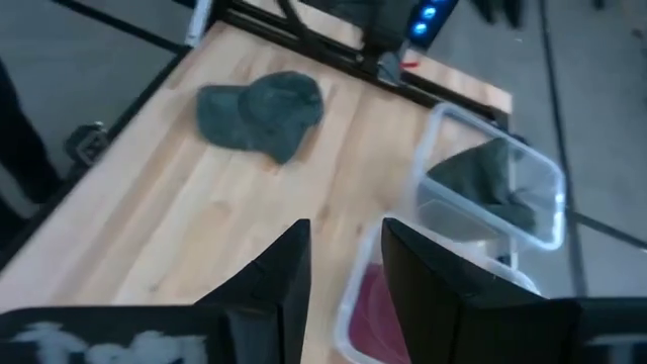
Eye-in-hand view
Prompt: How far apart are the spot at (124, 35) and the spot at (180, 76) in real space, point to point? A rough figure will do.
Response: roughly 148 centimetres

Prompt: What depth does the camera see the spot at (200, 265) at? A rough figure will do.
Response: roughly 49 centimetres

Prompt: quick q: the spot at (180, 76) farther from cam than the spot at (124, 35)? Write 1 for yes and 0 for no.
Response: 0

